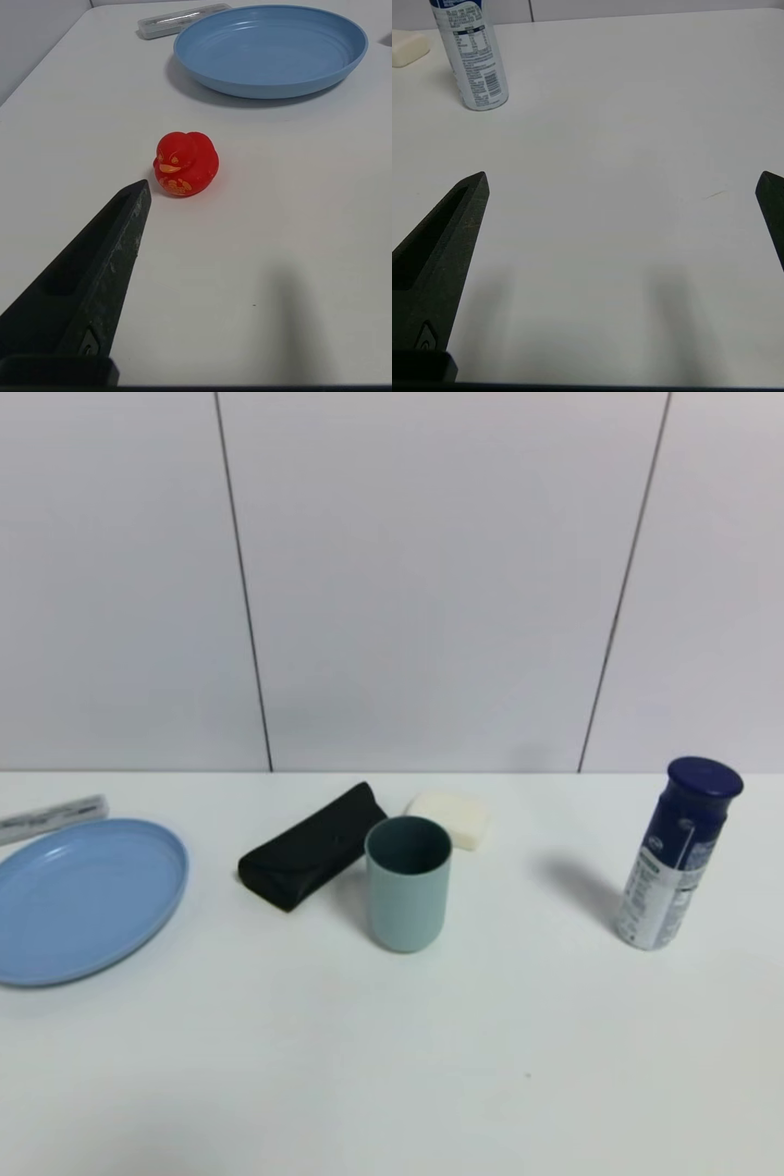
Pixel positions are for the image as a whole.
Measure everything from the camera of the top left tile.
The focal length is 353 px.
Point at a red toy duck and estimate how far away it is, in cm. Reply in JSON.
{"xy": [186, 164], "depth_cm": 23.1}
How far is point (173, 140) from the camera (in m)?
0.231
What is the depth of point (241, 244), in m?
0.217
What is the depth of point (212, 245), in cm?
21.7
